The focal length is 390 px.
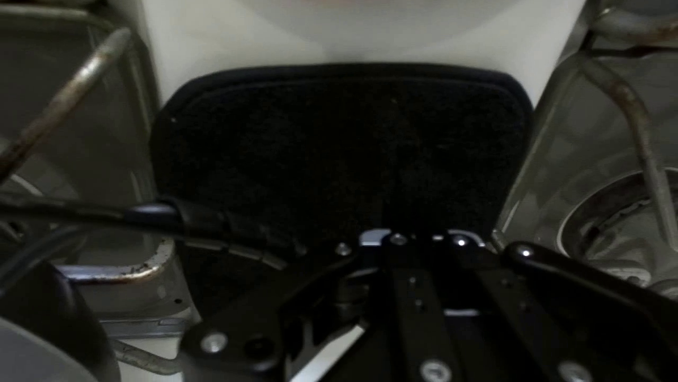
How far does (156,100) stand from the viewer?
16.3cm

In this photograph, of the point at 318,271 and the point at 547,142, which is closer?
the point at 318,271

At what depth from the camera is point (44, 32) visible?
0.501 feet

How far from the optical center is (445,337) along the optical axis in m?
0.08

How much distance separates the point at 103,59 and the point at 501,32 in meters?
0.15

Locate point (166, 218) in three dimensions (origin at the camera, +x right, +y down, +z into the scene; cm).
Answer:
(-5.3, 0.8, 11.7)

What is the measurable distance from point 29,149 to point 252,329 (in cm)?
10.7

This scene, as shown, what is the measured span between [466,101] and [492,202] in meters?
0.06

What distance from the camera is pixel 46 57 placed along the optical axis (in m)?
0.16

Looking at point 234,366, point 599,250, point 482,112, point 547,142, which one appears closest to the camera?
point 234,366

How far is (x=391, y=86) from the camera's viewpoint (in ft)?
0.52

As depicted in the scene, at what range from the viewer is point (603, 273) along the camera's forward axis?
0.375 feet

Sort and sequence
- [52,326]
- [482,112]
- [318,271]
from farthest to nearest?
[482,112], [52,326], [318,271]

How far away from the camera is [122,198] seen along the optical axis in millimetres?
212

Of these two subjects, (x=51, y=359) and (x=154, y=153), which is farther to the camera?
(x=154, y=153)

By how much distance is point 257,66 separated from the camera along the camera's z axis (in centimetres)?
15.7

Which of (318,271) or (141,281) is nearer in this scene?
(318,271)

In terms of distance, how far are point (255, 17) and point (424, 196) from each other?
0.363ft

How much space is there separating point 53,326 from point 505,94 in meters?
0.20

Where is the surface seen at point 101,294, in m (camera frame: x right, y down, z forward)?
(-0.154, 0.065, 0.249)

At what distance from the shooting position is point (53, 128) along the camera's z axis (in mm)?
129

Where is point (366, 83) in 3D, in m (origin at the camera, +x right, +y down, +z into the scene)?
(0.010, -0.044, 0.155)

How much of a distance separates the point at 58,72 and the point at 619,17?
230 mm
